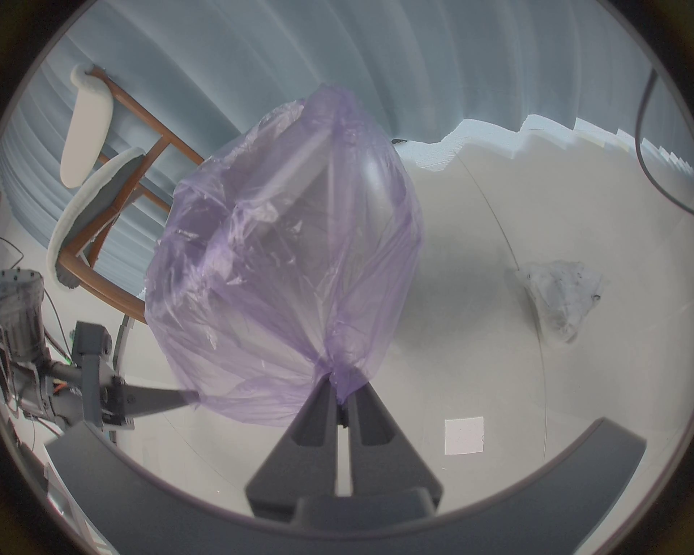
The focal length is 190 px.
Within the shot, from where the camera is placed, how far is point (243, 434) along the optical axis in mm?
262

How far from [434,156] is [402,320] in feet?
1.250

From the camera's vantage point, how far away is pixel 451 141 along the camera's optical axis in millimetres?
365

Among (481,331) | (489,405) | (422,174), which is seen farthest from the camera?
(422,174)

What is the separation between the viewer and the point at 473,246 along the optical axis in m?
0.251

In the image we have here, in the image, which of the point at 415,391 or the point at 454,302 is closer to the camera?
the point at 415,391

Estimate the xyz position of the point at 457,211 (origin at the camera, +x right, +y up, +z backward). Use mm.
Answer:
(192, 114, -288)

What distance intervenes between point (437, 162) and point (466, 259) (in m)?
0.254

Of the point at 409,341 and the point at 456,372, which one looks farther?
the point at 409,341

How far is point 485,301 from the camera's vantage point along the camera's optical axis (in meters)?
0.211

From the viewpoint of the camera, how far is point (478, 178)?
29.2 cm

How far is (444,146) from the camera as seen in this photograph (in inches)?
14.50

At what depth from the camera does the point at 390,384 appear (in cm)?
21.7

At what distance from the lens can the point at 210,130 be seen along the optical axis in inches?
13.31

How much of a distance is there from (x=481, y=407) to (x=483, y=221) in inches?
10.59

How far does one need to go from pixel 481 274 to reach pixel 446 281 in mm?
52

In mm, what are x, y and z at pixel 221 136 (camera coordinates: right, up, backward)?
(-334, 375, -367)

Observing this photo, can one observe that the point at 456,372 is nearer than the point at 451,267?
Yes

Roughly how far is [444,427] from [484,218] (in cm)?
30.8

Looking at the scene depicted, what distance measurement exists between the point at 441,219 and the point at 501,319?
0.190 meters

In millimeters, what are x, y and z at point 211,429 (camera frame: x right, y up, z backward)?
(-319, -356, -301)

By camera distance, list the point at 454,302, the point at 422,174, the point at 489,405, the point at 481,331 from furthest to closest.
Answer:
the point at 422,174 → the point at 454,302 → the point at 481,331 → the point at 489,405

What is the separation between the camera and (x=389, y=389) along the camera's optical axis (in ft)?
0.699
